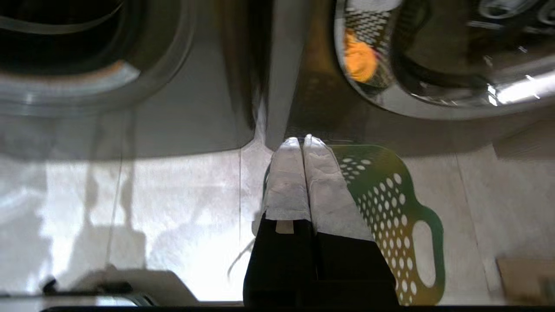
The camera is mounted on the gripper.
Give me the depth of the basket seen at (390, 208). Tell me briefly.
The basket seen at (390, 208) has a depth from the camera of 563 millimetres.
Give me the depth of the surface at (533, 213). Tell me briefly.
The surface at (533, 213) has a depth from the camera of 825 millimetres.
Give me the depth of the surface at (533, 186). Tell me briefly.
The surface at (533, 186) has a depth from the camera of 857 millimetres.
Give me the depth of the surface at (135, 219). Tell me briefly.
The surface at (135, 219) has a depth from the camera of 751 millimetres.
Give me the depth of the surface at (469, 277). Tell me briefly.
The surface at (469, 277) has a depth from the camera of 745 millimetres.
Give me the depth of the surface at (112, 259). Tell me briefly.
The surface at (112, 259) has a depth from the camera of 714 millimetres.
